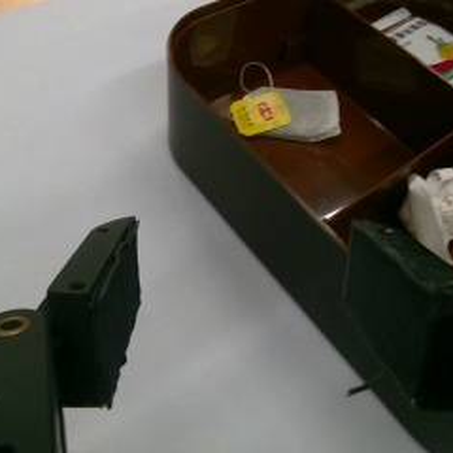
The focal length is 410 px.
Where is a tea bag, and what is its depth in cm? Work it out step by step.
Pixel: (284, 114)
Edges: (244, 96), (339, 125)
Apparent size = sqrt((339 - 244)^2 + (125 - 96)^2) = 99 px
Real size ≈ 6.0 cm
Depth = focal length * real size / apparent size = 410 * 6.0 / 99 = 24.8 cm
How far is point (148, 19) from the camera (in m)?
0.298
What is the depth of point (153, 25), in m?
0.296
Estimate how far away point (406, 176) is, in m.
0.188
